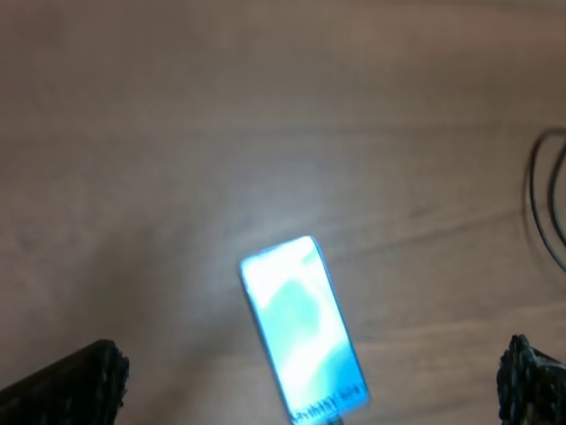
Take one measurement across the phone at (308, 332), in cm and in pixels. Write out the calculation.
Actual span ≈ 7.4 cm
Edges: (265, 347), (343, 321)
Apparent span = √((343 - 265)² + (347 - 321)²) = 82 px
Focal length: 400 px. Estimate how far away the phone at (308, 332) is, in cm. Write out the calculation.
Distance = focal length · actual span / apparent span = 400 · 7.4 / 82 = 36.1 cm
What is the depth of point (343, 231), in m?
0.39
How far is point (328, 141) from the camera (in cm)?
40.4
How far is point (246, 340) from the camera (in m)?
0.35
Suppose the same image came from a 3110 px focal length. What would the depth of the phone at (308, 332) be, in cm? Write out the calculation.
Distance = focal length · actual span / apparent span = 3110 · 7.4 / 82 = 280.7 cm
